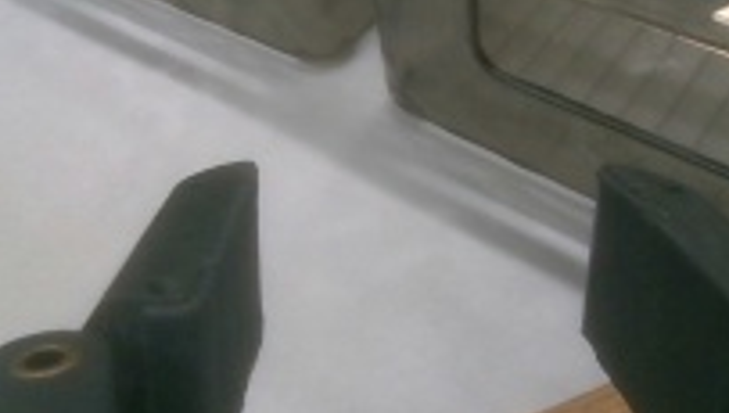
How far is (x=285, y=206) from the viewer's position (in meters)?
0.21

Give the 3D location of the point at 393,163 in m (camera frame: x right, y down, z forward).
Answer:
(0.008, -0.012, 0.211)

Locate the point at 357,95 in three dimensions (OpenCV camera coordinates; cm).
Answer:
(-0.2, -3.3, 22.7)

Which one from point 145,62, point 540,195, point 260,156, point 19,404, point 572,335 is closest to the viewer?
point 19,404

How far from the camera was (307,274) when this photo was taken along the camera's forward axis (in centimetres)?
19.5

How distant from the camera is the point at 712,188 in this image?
161 millimetres

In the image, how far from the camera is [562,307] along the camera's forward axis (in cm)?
18.0

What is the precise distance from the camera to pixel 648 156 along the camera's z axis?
0.17 metres

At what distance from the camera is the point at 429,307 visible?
0.605 ft

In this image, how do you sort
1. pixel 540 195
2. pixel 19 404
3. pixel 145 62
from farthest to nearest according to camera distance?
pixel 145 62 → pixel 540 195 → pixel 19 404

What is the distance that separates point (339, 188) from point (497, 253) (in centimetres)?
4.6

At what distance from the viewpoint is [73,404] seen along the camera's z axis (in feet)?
0.20

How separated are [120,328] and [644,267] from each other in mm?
55

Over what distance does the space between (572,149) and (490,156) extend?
30 mm

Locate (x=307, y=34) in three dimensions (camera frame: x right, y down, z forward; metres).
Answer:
(-0.017, -0.051, 0.226)

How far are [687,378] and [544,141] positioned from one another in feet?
0.38

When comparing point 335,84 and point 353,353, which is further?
point 335,84

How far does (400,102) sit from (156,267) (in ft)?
0.49

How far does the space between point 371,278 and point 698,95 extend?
0.10 meters

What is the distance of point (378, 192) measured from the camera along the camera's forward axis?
206 mm

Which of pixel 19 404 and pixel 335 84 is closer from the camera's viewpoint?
pixel 19 404

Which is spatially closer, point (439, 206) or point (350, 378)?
point (350, 378)

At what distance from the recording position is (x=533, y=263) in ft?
0.61
